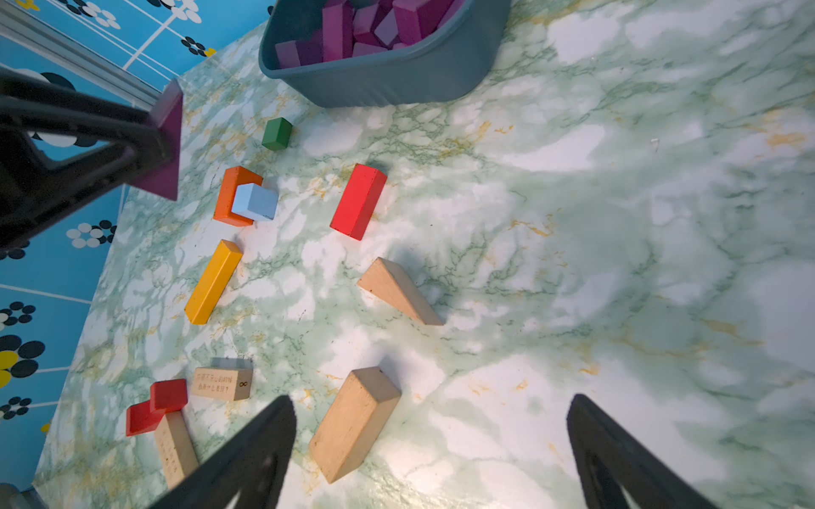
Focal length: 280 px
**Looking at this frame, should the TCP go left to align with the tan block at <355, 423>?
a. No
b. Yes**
b. Yes

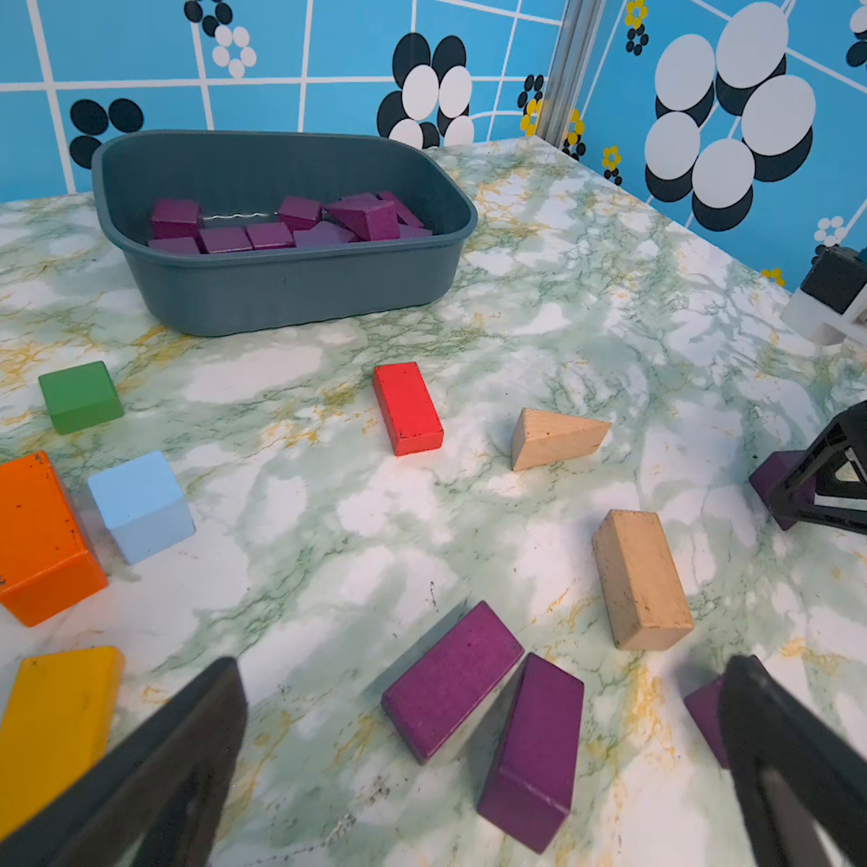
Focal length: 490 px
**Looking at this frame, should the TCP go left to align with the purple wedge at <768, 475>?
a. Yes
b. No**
b. No

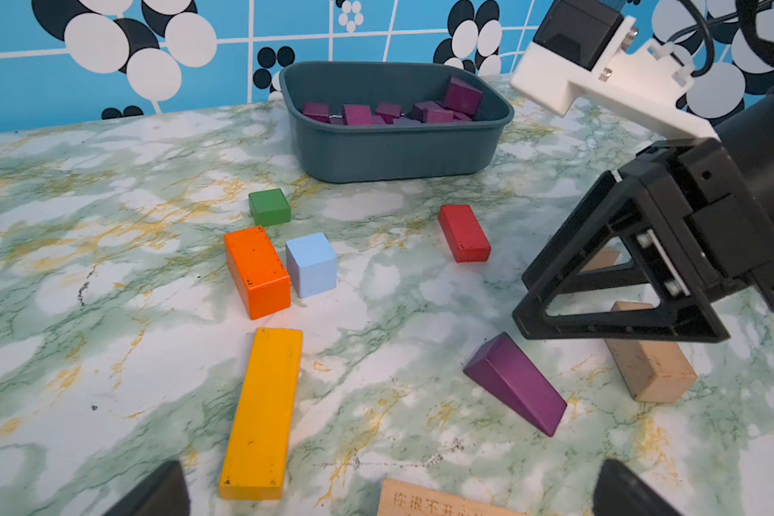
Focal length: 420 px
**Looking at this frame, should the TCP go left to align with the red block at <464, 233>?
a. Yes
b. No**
b. No

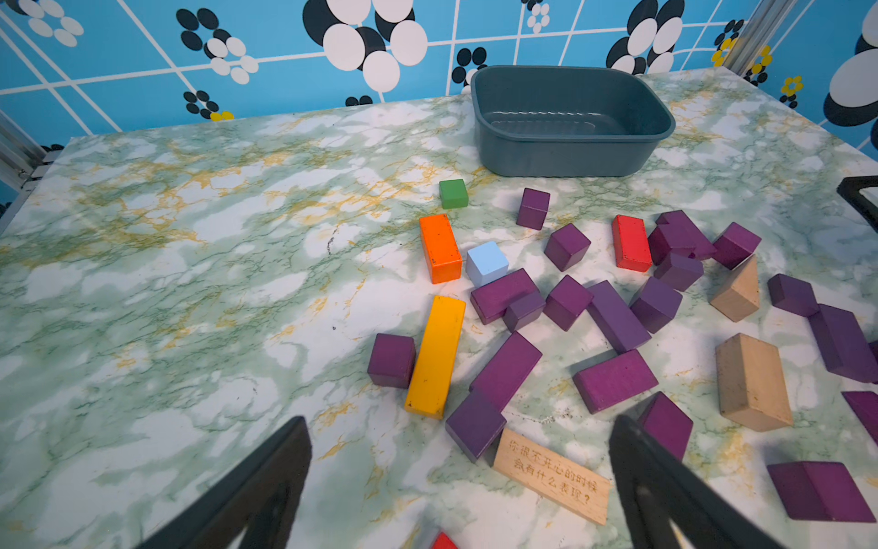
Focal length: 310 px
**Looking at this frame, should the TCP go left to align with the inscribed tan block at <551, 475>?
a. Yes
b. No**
b. No

